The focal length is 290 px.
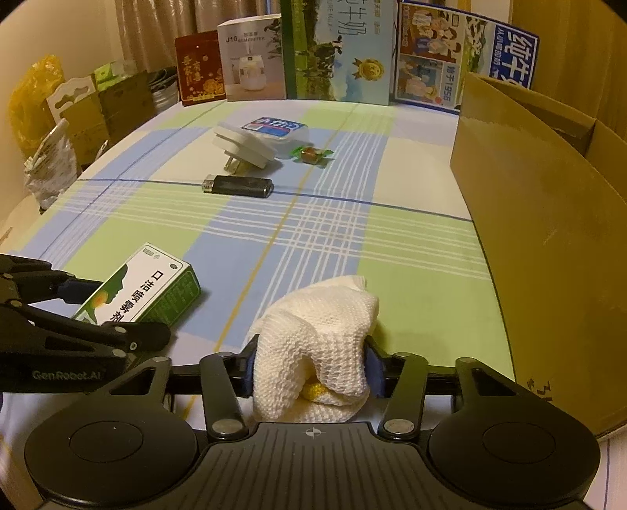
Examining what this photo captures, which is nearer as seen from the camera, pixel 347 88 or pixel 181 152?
pixel 181 152

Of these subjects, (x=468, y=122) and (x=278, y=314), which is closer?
(x=278, y=314)

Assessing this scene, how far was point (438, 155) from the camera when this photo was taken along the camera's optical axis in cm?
34.5

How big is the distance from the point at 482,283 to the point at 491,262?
0.020 meters

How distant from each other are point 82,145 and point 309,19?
1.049 meters

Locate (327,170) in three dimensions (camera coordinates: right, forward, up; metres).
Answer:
(0.017, 0.319, 0.114)

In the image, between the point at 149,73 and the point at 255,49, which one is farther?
the point at 149,73

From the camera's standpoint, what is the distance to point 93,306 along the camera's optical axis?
15.8 cm

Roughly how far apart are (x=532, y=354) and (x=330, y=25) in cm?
54.6

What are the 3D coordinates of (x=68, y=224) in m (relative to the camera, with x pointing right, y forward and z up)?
(-0.322, 0.283, 0.061)

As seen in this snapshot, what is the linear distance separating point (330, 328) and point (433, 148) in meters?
0.352

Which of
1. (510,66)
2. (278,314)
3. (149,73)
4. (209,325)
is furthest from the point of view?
(149,73)

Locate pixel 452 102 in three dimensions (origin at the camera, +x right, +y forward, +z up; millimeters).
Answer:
(272, 456, 329)

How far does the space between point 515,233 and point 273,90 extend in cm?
51.7

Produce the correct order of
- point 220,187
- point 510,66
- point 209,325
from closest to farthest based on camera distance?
1. point 209,325
2. point 220,187
3. point 510,66

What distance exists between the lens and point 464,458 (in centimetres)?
4.4

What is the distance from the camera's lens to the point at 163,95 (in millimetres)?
1131

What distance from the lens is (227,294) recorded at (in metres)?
0.208

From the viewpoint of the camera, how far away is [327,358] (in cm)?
10.7

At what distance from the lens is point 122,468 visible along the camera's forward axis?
0.121 ft

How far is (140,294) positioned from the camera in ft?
0.553

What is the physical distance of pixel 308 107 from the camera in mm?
472

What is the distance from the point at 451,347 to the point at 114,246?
31.2cm
